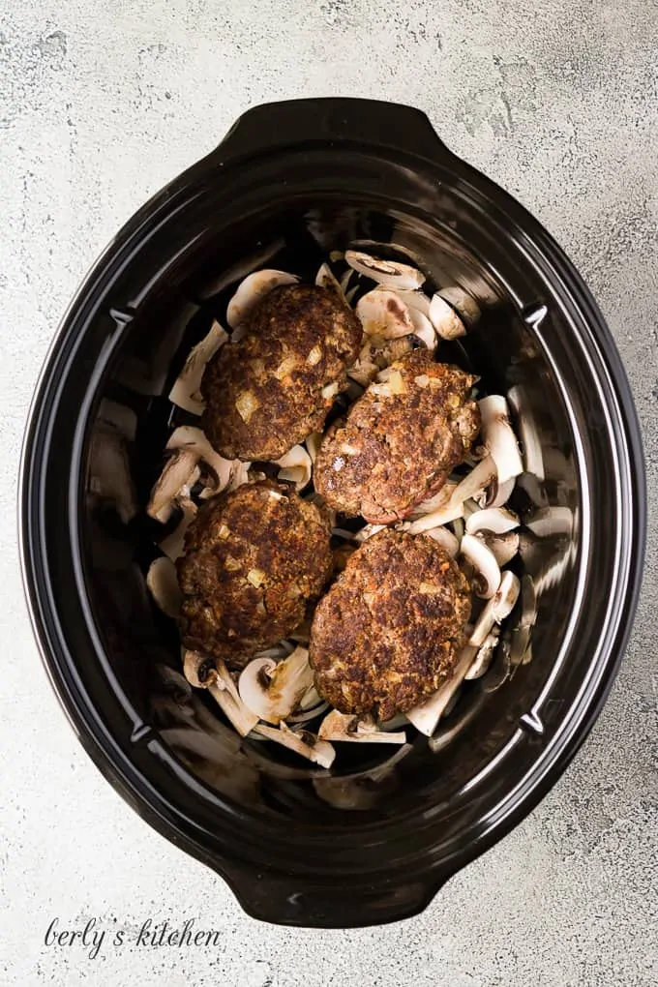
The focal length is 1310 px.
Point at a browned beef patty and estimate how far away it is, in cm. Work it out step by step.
Pixel: (390, 626)
Opposite edges: (346, 710), (432, 539)
Apparent span = √((432 − 346)² + (710 − 539)²) = 191 px
Physical span ≈ 9.0 cm
Depth = focal length × physical span ÷ apparent span = 1310 × 9.0 ÷ 191 = 61.7 cm
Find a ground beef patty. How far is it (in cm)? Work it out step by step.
Pixel: (252, 570)
Opposite edges: (206, 652), (293, 493)
Apparent span = √((293 − 206)² + (652 − 493)²) = 181 px
Physical span ≈ 8.6 cm
Depth = focal length × physical span ÷ apparent span = 1310 × 8.6 ÷ 181 = 62.2 cm
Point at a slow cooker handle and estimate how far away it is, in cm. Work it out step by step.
Pixel: (332, 128)
Opposite edges: (231, 128), (433, 128)
Apparent span = 433 − 231 = 202 px
Physical span ≈ 8.6 cm
Depth = focal length × physical span ÷ apparent span = 1310 × 8.6 ÷ 202 = 55.8 cm
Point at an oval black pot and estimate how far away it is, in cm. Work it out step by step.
Pixel: (128, 418)
Opposite edges: (316, 104), (341, 922)
Apparent span = √((341 − 316)² + (922 − 104)²) = 818 px
Physical span ≈ 35.9 cm
Depth = focal length × physical span ÷ apparent span = 1310 × 35.9 ÷ 818 = 57.5 cm
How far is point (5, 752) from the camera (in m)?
0.687
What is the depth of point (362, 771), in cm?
64.1
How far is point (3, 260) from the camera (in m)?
0.677
